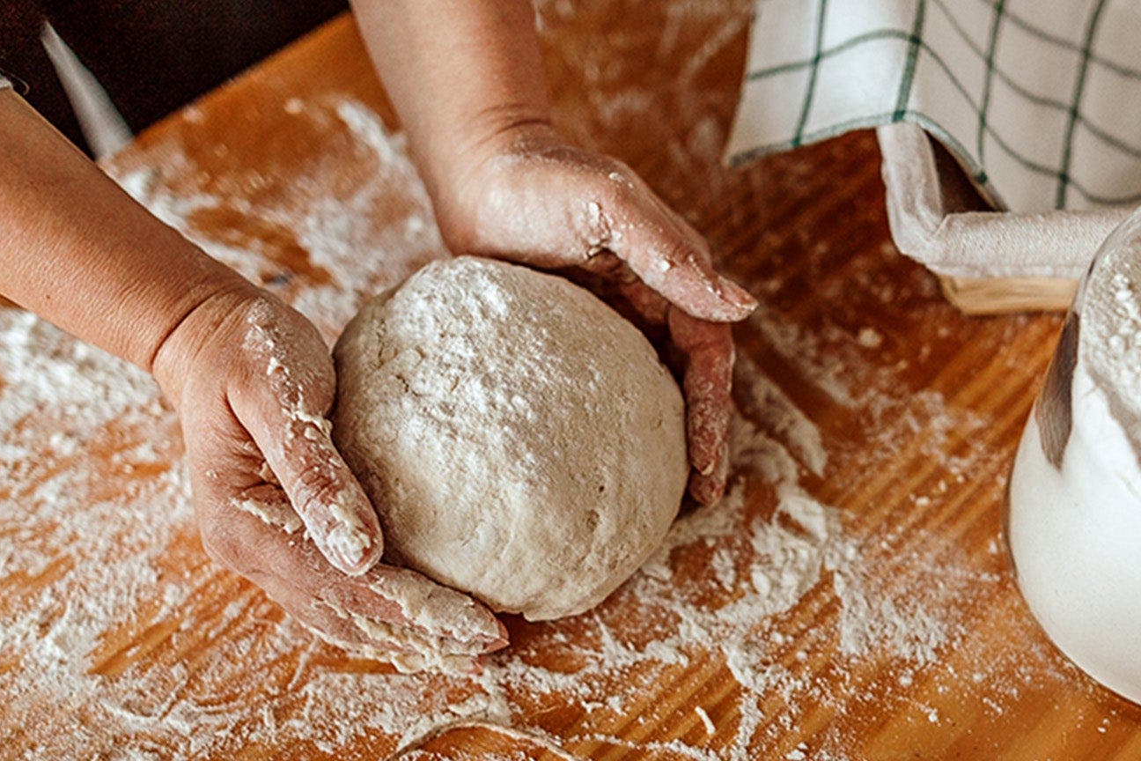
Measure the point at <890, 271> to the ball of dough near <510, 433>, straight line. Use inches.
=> 10.8
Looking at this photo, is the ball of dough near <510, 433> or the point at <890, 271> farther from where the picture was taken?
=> point at <890, 271>
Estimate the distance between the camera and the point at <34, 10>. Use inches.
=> 32.8
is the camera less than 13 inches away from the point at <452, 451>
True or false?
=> false
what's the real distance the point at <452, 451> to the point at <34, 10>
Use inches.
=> 13.1
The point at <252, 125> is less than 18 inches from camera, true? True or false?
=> false
